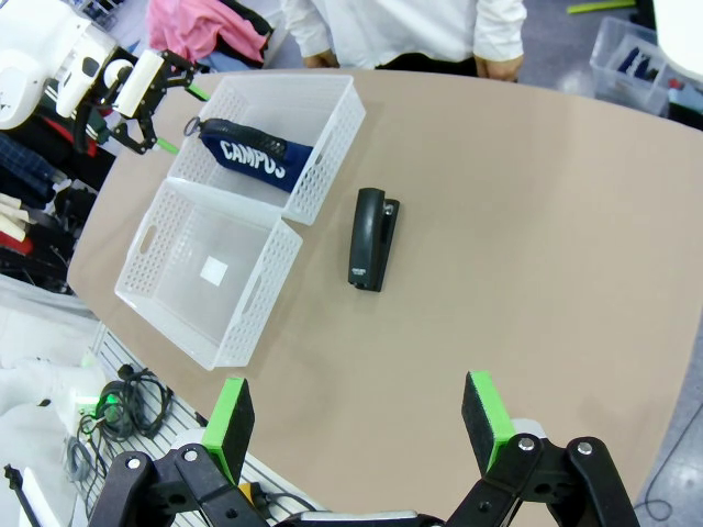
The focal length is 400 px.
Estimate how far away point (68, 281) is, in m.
0.850
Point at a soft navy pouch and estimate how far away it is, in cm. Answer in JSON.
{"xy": [275, 159], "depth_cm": 52.5}
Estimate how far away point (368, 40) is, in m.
0.640
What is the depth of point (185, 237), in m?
0.657
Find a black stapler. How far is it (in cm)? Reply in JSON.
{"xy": [377, 213], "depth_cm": 44.9}
